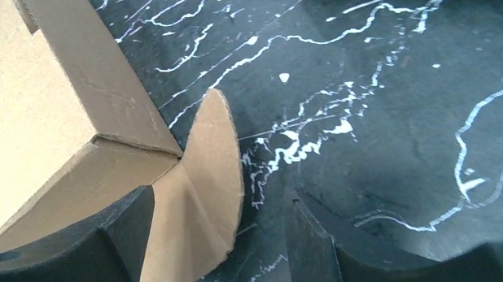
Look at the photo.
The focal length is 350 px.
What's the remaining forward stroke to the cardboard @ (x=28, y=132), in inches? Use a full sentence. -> The forward distance from the fingertips along the tool axis to the cardboard @ (x=28, y=132) is 0.6 inches.
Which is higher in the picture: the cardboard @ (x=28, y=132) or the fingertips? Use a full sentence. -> The cardboard @ (x=28, y=132) is higher in the picture.
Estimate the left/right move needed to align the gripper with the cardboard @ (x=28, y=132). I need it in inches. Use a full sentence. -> Laterally, the cardboard @ (x=28, y=132) lies away from the gripper tips by 2.9 inches left.
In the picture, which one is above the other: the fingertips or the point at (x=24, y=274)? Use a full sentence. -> The fingertips appear above the point at (x=24, y=274) in the picture.
